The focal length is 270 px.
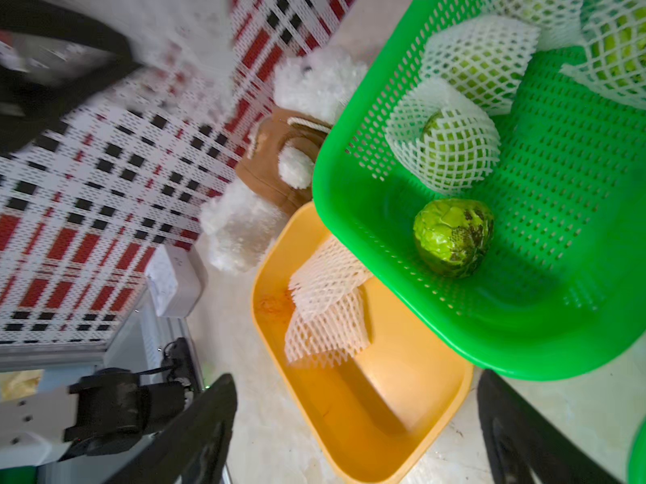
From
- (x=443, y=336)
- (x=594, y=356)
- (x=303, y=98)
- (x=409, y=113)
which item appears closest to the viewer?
(x=594, y=356)

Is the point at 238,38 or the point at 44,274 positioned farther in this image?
the point at 44,274

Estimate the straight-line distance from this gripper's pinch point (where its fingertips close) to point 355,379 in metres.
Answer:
0.227

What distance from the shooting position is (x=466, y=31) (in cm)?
22.9

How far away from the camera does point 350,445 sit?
245mm

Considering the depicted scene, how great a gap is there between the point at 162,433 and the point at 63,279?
687 millimetres

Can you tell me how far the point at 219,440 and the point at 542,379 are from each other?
160 mm

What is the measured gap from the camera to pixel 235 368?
430 mm

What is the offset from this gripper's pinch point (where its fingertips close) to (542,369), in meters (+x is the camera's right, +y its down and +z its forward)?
(0.109, 0.016, 0.042)

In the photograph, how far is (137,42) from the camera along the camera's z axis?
0.148 meters

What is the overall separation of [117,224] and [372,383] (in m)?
0.559

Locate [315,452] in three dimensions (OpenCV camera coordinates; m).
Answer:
(-0.006, 0.223, 0.315)

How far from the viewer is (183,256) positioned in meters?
0.569

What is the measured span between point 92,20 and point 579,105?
1.162ft

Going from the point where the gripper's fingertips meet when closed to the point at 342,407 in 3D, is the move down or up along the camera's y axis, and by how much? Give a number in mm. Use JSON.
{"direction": "down", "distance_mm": 108}

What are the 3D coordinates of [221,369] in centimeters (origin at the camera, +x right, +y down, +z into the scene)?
(-15.5, 18.6, 44.8)

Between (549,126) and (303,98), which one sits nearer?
(549,126)

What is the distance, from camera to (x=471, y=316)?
18.6 centimetres

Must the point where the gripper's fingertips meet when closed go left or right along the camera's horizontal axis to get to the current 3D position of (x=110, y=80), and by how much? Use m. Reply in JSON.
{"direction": "left", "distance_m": 0.122}

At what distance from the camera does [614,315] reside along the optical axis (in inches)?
4.86

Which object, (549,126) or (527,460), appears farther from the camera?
(549,126)

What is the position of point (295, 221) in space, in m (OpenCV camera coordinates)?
(-0.031, -0.024, 0.333)

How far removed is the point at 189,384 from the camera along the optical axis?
0.466 m

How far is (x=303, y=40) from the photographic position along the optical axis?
54.8 centimetres

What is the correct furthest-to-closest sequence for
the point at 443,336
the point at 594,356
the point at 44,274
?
1. the point at 44,274
2. the point at 443,336
3. the point at 594,356

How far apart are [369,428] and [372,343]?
0.246ft

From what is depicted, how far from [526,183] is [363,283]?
19.3 centimetres
